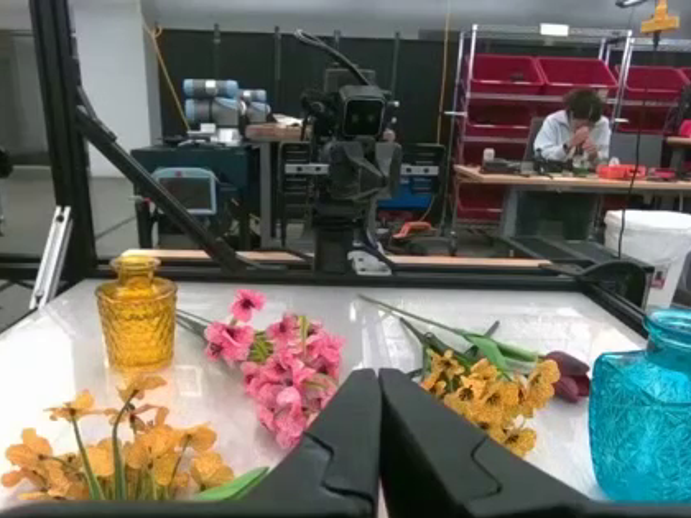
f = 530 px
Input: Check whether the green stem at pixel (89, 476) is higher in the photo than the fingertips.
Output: No
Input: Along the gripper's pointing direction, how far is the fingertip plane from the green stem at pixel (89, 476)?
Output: 0.153 metres
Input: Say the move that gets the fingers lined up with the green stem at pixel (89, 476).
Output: Left by 0.148 metres, then down by 0.147 metres
